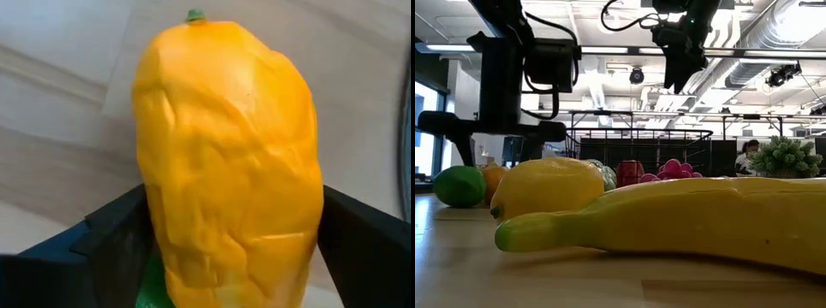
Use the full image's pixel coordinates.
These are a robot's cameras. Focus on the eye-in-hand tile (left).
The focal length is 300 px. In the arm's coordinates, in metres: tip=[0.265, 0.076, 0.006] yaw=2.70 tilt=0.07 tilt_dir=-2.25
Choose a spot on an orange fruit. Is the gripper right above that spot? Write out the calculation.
Orange fruit: at (228, 162)
Where the gripper would land: (238, 197)
Error right in the picture ≈ -0.007 m
Error up in the picture ≈ 0.023 m
Picture right, in the arm's axes = (cos(yaw), sin(yaw)) = (cos(2.70), sin(2.70)) = (-0.904, 0.427)
Picture up, in the arm's axes = (-sin(yaw), cos(yaw)) = (-0.427, -0.904)
Move = error right × picture right + error up × picture up = -0.007 × (-0.904, 0.427) + 0.023 × (-0.427, -0.904) = (-0.003, -0.024) m
Target = tip + move = (0.265, 0.076) + (-0.003, -0.024) = (0.262, 0.052) m
Length of the move = √((-0.003)² + (-0.024)²) = 0.024 m
Lined up (within 0.02 m)? 0.024 ≥ 0.02, so no
